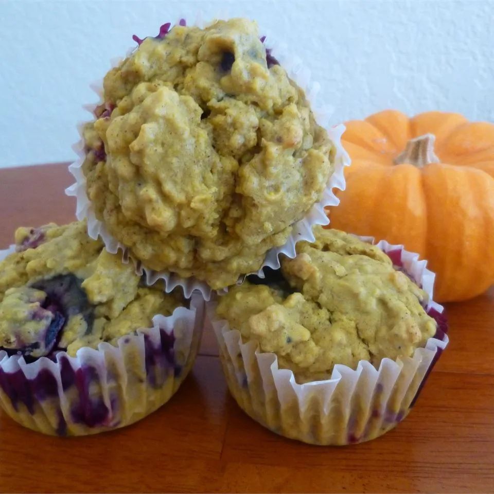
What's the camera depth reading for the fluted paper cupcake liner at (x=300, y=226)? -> ~21.9 centimetres
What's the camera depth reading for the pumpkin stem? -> ~28.4 centimetres
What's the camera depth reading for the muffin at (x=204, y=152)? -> ~20.1 centimetres
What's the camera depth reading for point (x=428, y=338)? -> ~21.4 centimetres
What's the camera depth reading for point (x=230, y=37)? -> ~20.1 centimetres
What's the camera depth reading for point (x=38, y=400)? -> ~21.7 centimetres
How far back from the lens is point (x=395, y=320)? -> ~21.0 centimetres
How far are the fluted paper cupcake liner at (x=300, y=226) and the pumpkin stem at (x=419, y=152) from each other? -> ~8.3 centimetres
